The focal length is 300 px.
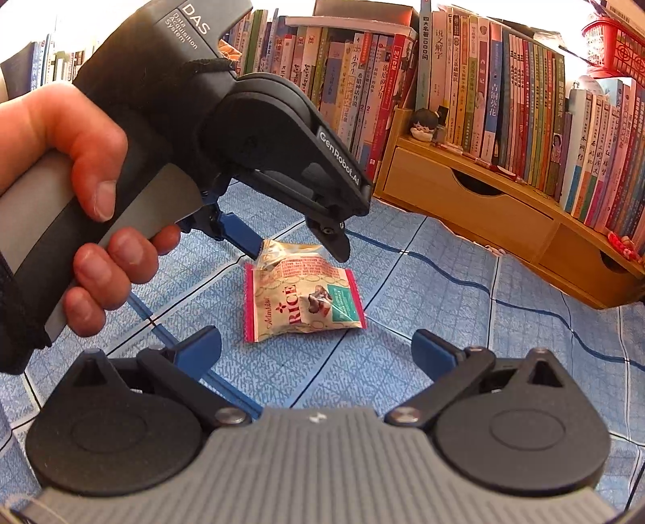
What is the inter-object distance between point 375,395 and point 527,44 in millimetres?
463

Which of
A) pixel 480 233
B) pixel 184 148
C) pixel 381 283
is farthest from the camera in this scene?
pixel 480 233

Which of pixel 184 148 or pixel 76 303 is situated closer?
pixel 76 303

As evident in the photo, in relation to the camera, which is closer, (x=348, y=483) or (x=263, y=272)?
(x=348, y=483)

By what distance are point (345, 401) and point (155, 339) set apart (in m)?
0.13

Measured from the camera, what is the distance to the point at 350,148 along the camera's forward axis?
0.45 m

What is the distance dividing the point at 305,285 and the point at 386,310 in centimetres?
7.5

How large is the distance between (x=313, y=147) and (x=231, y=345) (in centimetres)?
13.4

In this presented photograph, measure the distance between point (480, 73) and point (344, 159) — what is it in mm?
346

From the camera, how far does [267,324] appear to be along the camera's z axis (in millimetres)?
189

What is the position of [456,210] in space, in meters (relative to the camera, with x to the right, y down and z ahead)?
(0.180, -0.061, 0.361)

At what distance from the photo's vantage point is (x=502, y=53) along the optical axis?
0.936ft

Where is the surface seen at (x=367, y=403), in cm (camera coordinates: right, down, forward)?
(2.8, 8.6, 16.1)

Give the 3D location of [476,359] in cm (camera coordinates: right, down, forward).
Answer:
(4.7, 3.1, 7.8)

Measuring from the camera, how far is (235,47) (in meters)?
0.41

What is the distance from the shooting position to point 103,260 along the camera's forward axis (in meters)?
0.08

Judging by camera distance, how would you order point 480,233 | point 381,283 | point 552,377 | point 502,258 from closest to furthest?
point 552,377 → point 381,283 → point 502,258 → point 480,233

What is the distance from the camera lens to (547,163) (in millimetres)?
321

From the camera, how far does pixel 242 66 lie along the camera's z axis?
1.421ft

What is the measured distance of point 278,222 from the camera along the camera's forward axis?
0.31 m

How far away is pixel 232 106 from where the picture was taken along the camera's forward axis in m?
0.10

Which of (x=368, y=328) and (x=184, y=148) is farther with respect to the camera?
(x=368, y=328)

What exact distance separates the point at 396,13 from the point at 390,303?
15.65 inches
